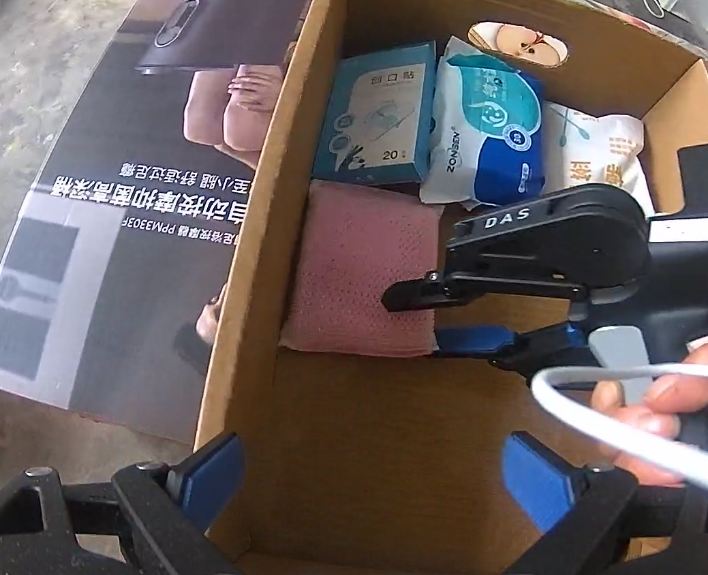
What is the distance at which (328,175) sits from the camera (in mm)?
313

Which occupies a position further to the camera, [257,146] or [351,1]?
[257,146]

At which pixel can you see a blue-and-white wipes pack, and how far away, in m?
[488, 128], 0.312 m

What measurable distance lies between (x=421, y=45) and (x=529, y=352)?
0.739 feet

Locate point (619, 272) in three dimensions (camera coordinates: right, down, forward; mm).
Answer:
(117, -8, 203)

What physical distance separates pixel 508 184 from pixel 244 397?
20.8cm

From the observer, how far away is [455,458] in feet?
0.91

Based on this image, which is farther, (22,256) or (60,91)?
(60,91)

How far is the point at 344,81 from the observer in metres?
0.34

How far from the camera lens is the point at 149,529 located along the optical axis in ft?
0.23

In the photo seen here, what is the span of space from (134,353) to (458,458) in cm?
22.9

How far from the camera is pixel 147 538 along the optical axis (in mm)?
69

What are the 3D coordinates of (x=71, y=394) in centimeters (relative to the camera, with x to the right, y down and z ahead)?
(-20.3, 7.3, 31.8)

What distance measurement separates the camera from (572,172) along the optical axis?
336 mm

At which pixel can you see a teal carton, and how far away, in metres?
[375,118], 0.315 metres

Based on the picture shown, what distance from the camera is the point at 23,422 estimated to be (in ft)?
2.23

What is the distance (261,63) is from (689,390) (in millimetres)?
427

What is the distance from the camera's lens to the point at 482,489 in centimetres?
27.2

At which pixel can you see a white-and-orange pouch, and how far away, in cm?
(601, 143), 33.7 cm

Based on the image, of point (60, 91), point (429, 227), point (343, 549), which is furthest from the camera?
point (60, 91)
